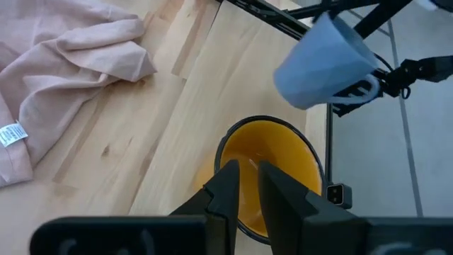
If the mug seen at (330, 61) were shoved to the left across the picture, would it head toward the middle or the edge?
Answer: the middle
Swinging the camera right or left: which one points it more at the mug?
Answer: right
